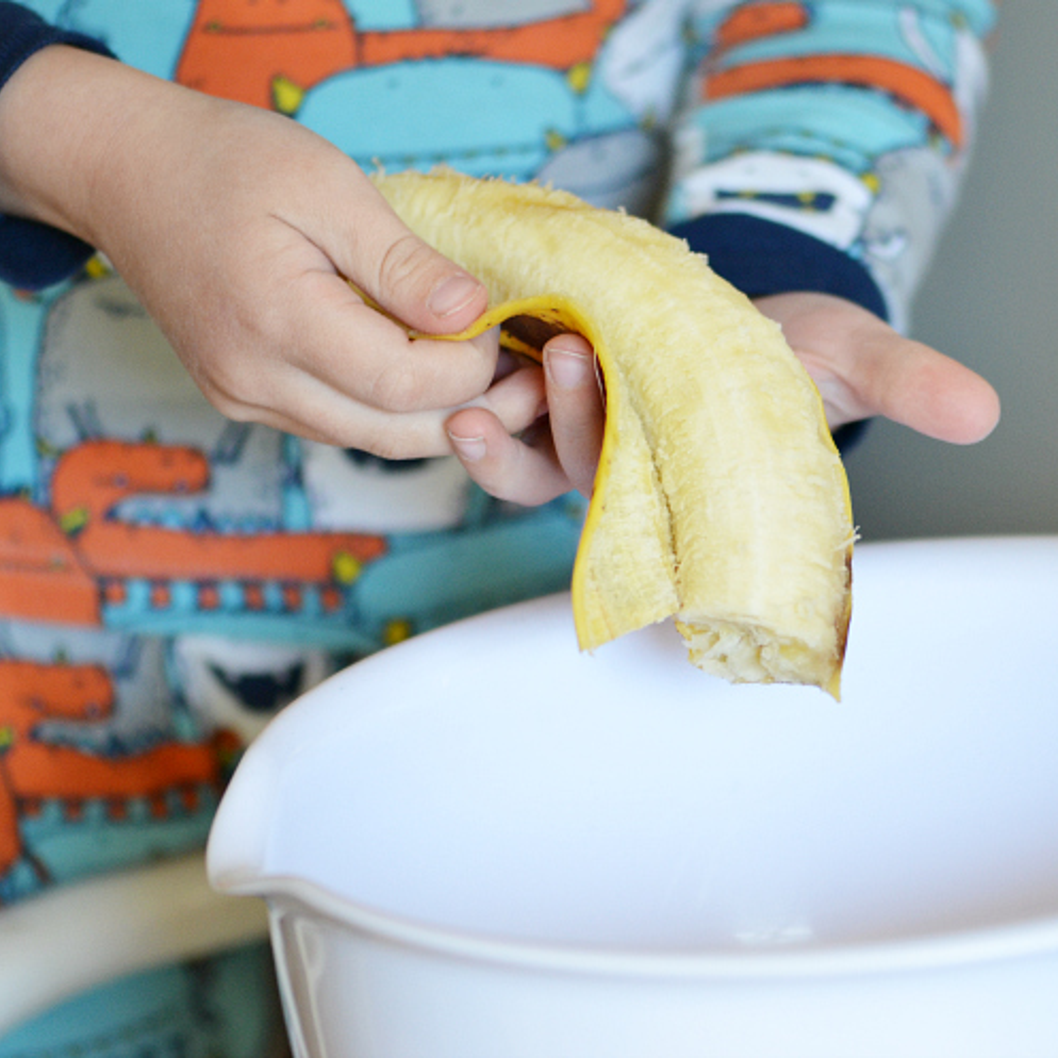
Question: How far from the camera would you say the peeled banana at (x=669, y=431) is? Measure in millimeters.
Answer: around 370 millimeters

